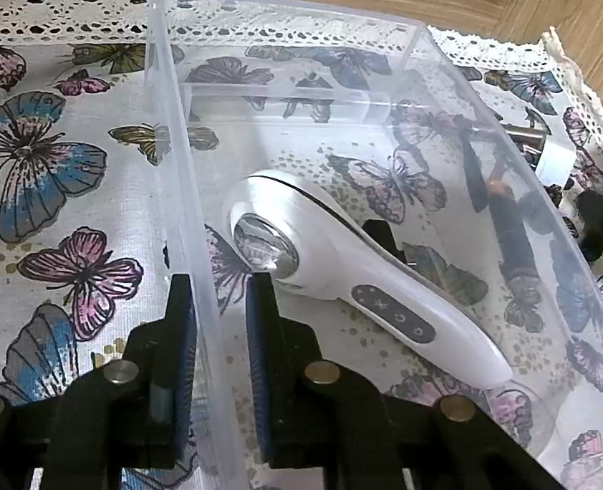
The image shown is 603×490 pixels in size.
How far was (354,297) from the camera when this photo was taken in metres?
0.18

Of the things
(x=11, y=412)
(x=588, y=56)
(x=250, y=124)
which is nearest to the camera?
(x=11, y=412)

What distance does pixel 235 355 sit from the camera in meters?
0.17

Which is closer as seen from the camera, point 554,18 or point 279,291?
point 279,291

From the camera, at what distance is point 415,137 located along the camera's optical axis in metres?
0.27

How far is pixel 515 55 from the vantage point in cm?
41.2

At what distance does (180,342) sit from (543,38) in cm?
49.9

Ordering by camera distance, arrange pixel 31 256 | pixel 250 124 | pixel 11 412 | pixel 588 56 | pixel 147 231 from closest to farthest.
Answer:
pixel 11 412
pixel 31 256
pixel 147 231
pixel 250 124
pixel 588 56

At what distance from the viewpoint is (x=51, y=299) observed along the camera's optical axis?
0.16 meters

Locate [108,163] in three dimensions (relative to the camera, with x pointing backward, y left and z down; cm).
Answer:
(-20.2, 9.6, -3.9)

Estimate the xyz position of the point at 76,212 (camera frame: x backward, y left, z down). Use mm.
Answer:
(-181, 101, -13)

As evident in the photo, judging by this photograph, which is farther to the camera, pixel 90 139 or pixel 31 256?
pixel 90 139

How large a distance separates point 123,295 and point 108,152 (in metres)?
0.08

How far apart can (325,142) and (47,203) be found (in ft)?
0.53

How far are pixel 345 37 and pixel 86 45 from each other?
157 mm

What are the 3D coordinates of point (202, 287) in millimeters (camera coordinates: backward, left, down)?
(-111, 25, 11)

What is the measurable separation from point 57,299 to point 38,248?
0.091 ft

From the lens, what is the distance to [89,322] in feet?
0.51

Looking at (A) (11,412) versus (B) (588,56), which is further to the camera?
(B) (588,56)

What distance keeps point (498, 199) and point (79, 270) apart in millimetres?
200

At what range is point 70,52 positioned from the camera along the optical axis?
0.716 feet

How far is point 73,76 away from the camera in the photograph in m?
0.22

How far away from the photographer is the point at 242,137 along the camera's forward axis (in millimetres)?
241
